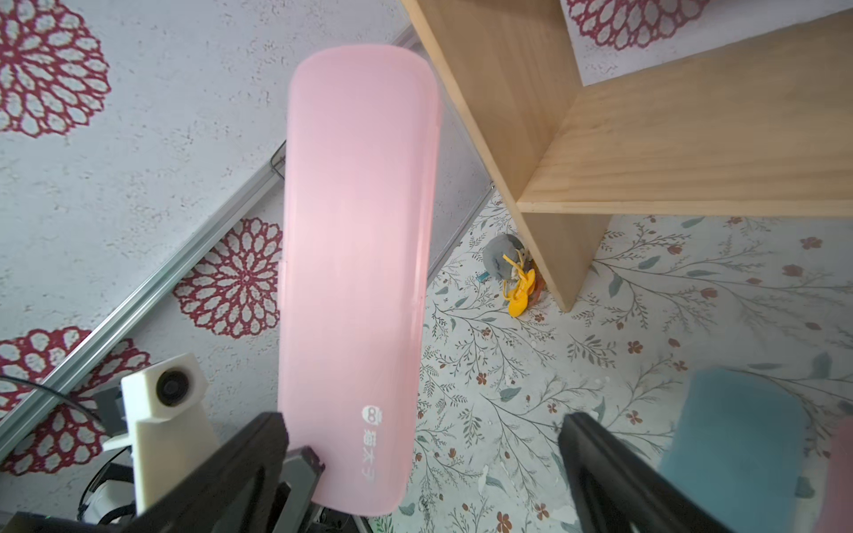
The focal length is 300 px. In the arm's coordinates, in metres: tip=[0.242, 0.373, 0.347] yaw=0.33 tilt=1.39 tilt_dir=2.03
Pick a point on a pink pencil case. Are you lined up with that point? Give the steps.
Pink pencil case: pixel (365, 102)
Spot straight below the gripper: below the image
Error right in the image ≈ 0.014 m
Error up in the image ≈ 0.105 m
Image right, in the arm's axes = (cos(yaw), sin(yaw)) = (cos(0.33), sin(0.33)) = (0.946, 0.324)
Image up, in the arm's axes = (-sin(yaw), cos(yaw)) = (-0.324, 0.946)
Move = error right × image right + error up × image up = 0.014 × (0.946, 0.324) + 0.105 × (-0.324, 0.946) = (-0.021, 0.104) m
Goal = tip + move = (0.242, 0.373) + (-0.021, 0.104) = (0.221, 0.477) m
Length of the move = √((-0.021)² + 0.104²) = 0.106 m
Lined up (within 0.02 m)? 0.106 ≥ 0.02, so no
